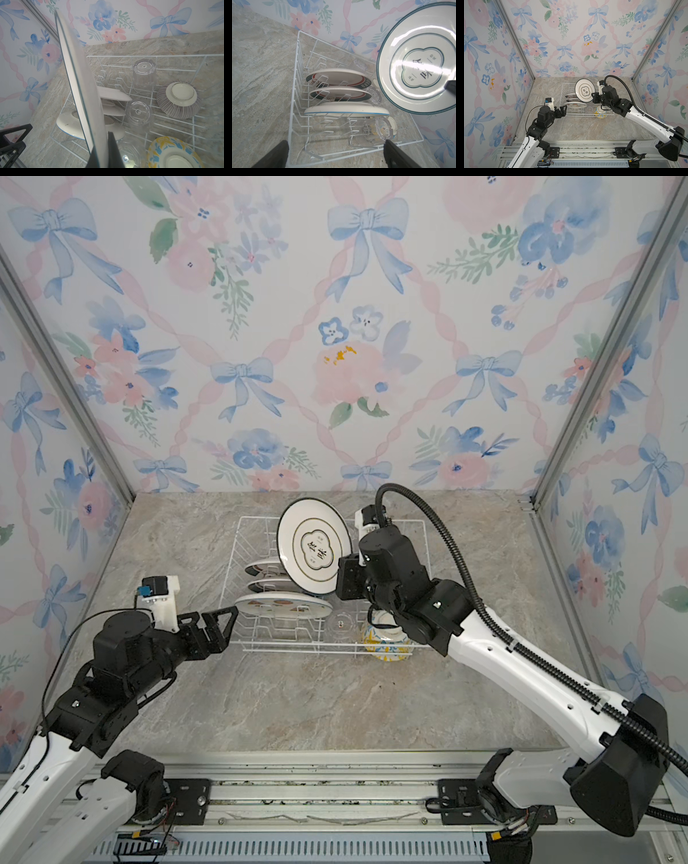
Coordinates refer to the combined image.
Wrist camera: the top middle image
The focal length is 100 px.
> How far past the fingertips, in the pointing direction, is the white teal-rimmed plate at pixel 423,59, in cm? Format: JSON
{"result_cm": 14.2}
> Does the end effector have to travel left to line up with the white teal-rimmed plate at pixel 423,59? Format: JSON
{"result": false}
